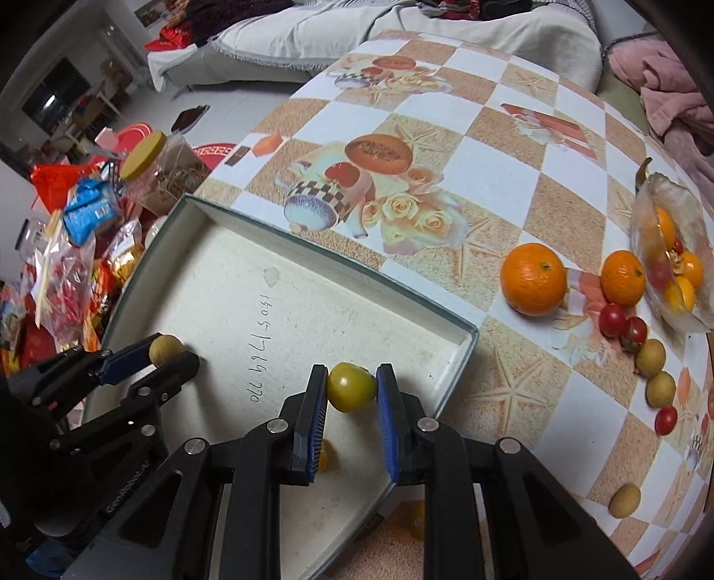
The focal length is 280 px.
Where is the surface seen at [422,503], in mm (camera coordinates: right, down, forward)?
(39, 108, 117)

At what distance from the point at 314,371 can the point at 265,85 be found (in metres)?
1.820

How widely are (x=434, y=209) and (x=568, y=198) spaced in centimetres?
11.1

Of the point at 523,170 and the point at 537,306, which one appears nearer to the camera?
the point at 537,306

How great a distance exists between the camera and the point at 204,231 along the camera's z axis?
0.191 m

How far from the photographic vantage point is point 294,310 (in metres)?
0.157

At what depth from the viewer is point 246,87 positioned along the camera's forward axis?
1.267 metres

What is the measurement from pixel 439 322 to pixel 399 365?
32 mm

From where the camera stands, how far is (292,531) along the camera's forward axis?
12.0 cm

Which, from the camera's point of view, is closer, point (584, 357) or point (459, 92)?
point (584, 357)

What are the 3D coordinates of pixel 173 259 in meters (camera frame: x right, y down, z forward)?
(-0.142, -0.036, 0.185)

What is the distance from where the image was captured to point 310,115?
8.41 inches

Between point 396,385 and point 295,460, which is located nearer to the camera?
point 295,460

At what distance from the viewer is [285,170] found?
0.642ft

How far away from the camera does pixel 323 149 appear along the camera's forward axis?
7.67 inches

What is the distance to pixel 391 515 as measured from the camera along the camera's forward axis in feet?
0.387

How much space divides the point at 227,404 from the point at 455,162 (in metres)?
0.225
